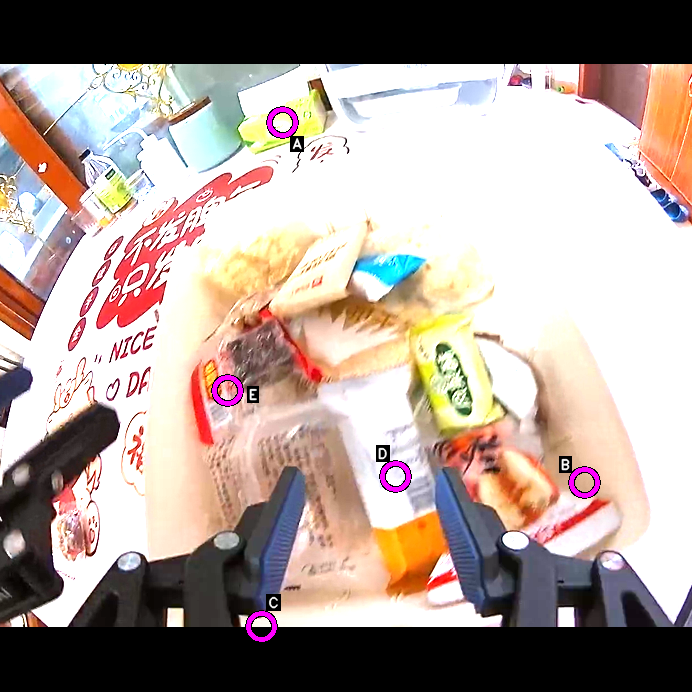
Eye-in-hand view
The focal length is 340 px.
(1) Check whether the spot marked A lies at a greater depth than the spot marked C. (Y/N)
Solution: Y
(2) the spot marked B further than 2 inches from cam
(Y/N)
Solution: Y
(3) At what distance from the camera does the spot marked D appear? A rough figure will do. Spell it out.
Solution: six inches
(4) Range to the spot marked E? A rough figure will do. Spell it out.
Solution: eight inches
